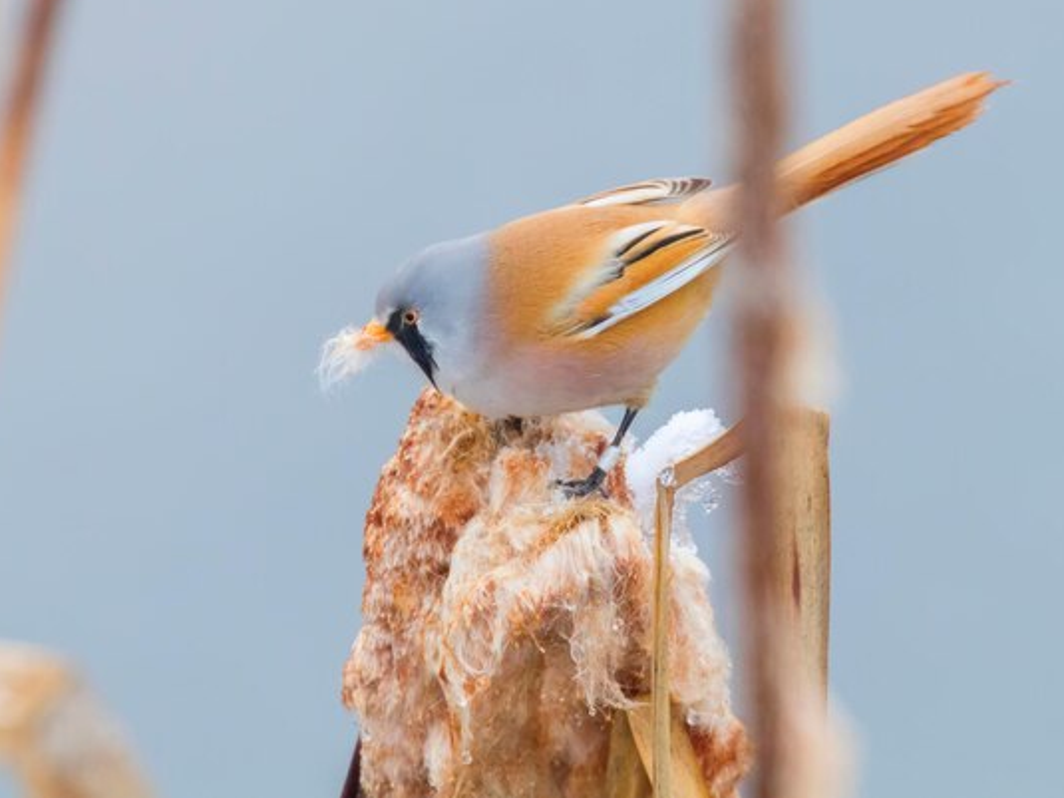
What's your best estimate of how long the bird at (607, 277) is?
close to 6 in
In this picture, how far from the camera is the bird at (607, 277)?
It's 22 in away.
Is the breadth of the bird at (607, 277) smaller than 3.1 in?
Yes
